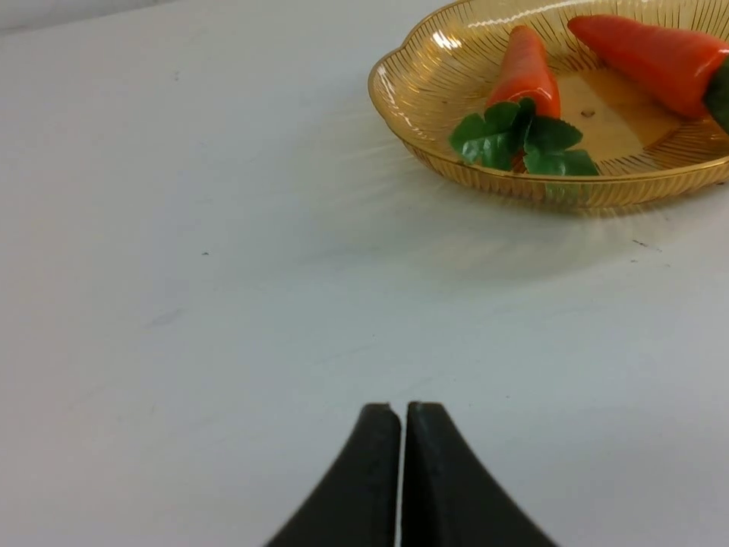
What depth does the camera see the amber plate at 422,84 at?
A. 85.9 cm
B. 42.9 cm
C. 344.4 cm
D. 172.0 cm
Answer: B
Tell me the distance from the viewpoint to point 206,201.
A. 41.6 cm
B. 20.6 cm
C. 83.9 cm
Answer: A
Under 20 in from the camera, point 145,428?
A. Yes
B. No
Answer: A
